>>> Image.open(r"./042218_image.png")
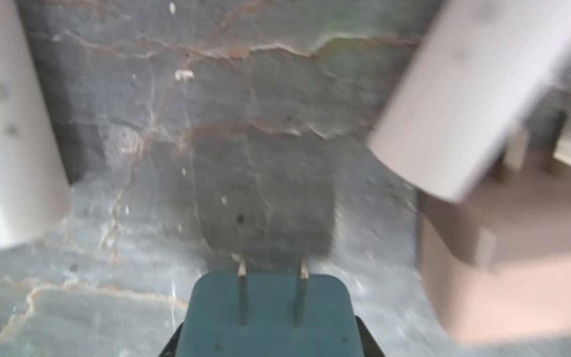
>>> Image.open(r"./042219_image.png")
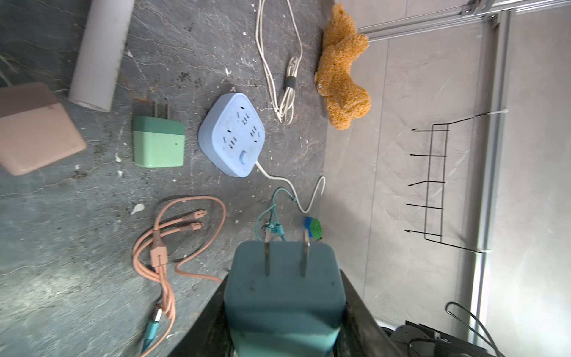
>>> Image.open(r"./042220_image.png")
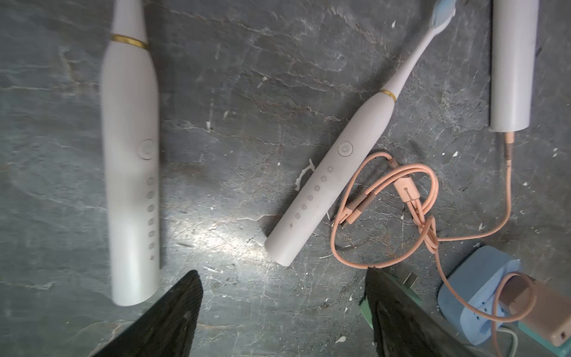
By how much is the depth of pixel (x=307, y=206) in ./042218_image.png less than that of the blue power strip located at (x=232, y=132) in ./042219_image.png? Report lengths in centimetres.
17.3 cm

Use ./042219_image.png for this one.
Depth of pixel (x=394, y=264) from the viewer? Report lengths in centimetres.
roughly 67.3 cm

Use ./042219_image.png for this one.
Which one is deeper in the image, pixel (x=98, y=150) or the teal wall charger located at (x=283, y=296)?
pixel (x=98, y=150)

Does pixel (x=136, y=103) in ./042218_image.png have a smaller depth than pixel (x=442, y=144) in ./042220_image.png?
yep

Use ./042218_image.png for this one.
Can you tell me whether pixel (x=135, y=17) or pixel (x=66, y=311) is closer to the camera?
pixel (x=135, y=17)

